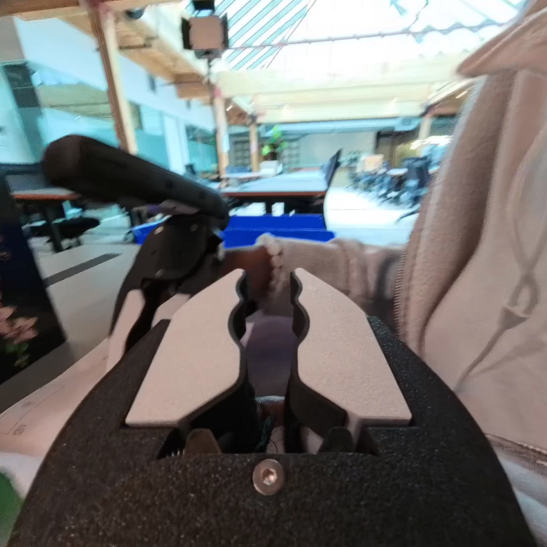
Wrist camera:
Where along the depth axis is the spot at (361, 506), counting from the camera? 4.3 cm.
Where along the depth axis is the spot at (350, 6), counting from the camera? 462.0 cm.
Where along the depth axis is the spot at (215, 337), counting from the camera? 8.4 cm.
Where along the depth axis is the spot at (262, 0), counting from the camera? 462.8 cm.
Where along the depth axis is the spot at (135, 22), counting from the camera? 434.4 cm.
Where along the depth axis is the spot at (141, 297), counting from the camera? 20.0 cm.
